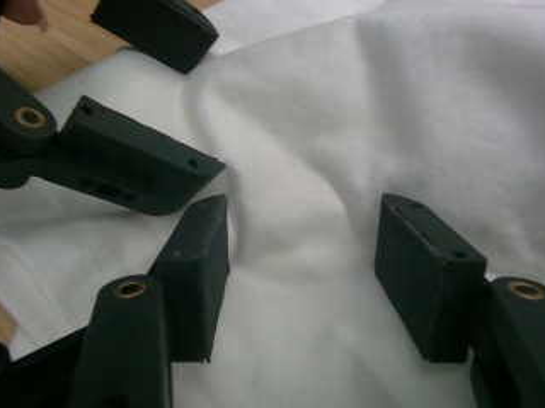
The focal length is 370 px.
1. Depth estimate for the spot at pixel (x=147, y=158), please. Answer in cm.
9.2 cm.
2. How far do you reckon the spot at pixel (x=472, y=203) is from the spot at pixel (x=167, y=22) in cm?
11.7 cm.
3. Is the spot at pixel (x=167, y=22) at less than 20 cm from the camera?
Yep.
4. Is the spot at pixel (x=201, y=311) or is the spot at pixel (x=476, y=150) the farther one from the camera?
The spot at pixel (x=476, y=150).
